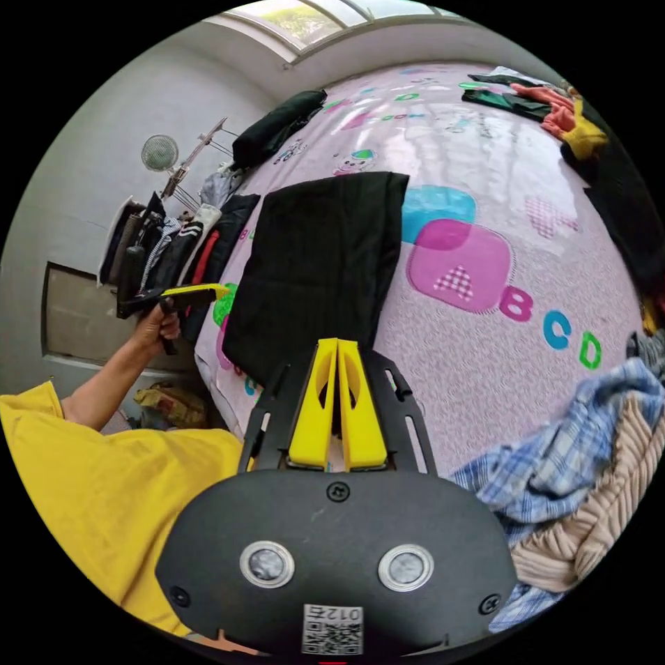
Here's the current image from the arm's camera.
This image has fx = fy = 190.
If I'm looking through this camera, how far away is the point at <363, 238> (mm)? Close to 246 millimeters.
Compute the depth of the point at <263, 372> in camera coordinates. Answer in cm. Approximately 31.8 centimeters.
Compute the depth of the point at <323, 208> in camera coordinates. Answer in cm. Close to 28.5 centimeters.
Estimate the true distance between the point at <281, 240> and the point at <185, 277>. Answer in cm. 45.2 centimeters
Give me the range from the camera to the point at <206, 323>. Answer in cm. Estimated at 52.5 centimeters.
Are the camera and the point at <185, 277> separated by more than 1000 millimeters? no
